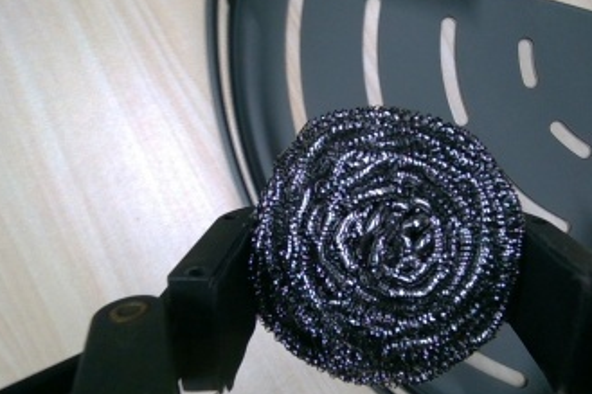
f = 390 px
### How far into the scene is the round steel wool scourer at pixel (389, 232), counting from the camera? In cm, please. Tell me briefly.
Roughly 6 cm.

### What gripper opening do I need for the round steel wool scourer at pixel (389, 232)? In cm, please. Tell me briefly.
5 cm

